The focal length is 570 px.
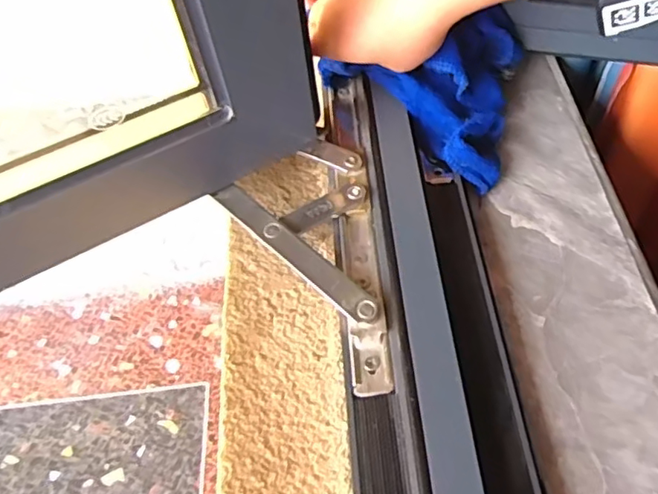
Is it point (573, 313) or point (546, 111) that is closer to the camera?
point (573, 313)

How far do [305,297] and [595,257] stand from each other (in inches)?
7.41

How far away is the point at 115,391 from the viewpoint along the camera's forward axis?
129.0cm

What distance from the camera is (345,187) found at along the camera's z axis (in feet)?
1.25

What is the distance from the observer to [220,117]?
33.5 cm

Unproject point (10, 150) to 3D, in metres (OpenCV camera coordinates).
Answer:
(-0.563, -0.174, 1.063)

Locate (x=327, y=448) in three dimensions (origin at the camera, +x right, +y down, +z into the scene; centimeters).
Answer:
(0.0, 10.6, 30.9)

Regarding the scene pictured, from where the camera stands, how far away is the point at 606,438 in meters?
0.30

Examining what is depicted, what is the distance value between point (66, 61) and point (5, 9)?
0.354 ft

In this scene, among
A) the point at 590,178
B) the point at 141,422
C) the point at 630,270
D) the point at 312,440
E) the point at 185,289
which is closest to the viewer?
the point at 312,440

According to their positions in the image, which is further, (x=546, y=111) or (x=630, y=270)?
(x=546, y=111)

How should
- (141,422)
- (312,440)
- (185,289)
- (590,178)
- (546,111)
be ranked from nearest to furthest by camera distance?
(312,440) → (590,178) → (546,111) → (141,422) → (185,289)

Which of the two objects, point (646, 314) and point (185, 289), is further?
point (185, 289)

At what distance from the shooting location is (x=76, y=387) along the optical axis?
1.30 meters

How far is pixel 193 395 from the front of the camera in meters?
1.27

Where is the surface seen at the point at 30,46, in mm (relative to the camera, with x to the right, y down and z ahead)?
(-463, -316, 921)

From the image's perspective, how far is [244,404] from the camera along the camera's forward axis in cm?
32.8

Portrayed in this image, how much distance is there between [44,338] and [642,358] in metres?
1.34

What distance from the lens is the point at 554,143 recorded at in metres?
0.41

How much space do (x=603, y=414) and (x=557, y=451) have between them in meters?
0.03

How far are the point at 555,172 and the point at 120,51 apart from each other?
30.64 inches

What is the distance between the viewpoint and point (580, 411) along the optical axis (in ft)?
1.00

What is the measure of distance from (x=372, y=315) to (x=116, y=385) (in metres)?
1.11
